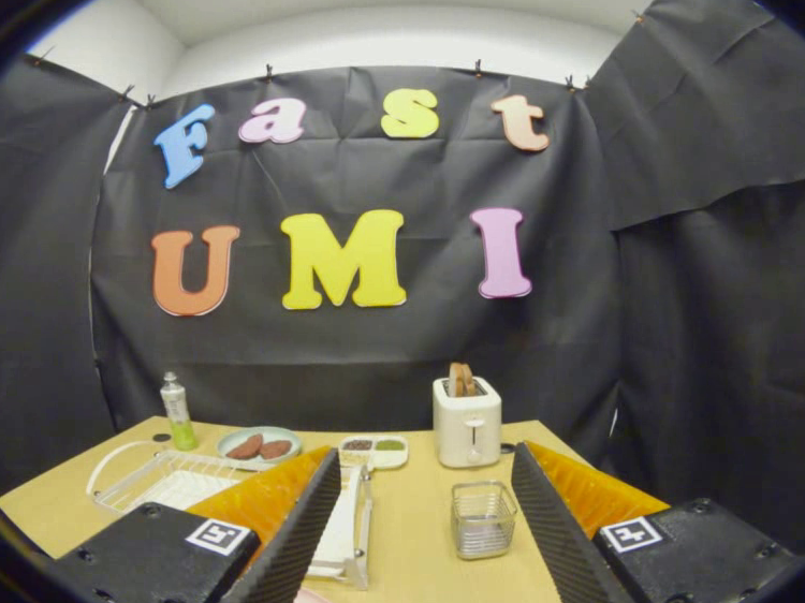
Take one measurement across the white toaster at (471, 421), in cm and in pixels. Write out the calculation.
Real span ≈ 12.9 cm
Edges: (433, 424), (500, 420)
Apparent span = √((500 - 433)² + (424 - 420)²) = 67 px
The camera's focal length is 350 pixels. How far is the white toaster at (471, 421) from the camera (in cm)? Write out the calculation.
Depth = focal length · real span / apparent span = 350 · 12.9 / 67 = 67.4 cm
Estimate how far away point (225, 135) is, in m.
0.861
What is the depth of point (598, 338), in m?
1.023
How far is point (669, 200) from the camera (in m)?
0.716
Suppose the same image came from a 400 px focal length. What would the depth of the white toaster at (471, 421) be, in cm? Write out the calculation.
Depth = focal length · real span / apparent span = 400 · 12.9 / 67 = 77.0 cm
